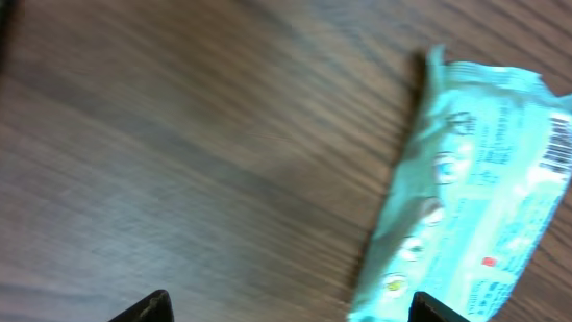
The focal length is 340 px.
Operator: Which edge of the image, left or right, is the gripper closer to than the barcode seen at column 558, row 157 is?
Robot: left
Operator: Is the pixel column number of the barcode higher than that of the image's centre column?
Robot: yes
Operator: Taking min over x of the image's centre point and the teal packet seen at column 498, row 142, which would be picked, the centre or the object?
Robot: the centre
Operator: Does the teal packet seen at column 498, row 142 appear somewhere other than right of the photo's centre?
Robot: no
